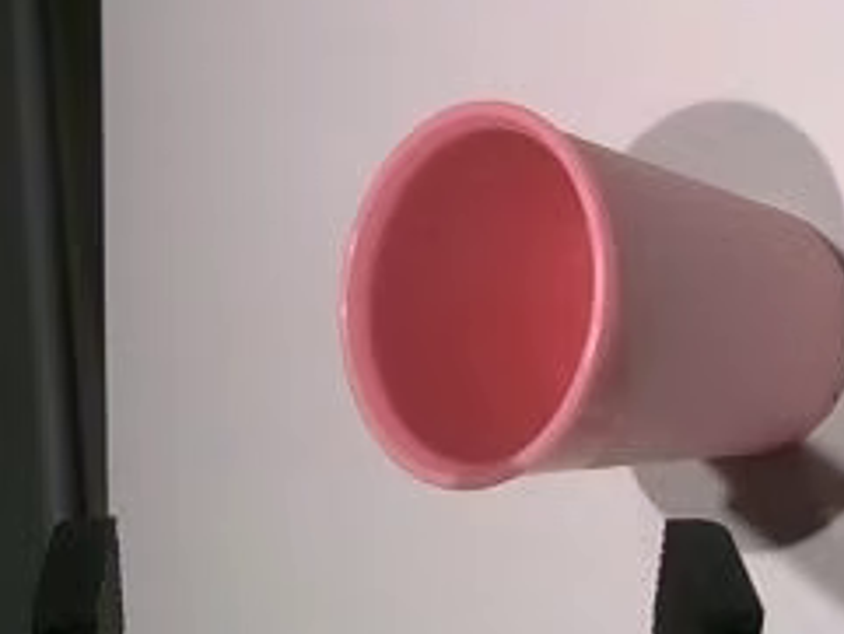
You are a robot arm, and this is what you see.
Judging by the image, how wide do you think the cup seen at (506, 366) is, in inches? 2.1 inches
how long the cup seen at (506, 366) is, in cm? 9.7 centimeters
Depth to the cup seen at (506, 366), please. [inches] 10.6 inches
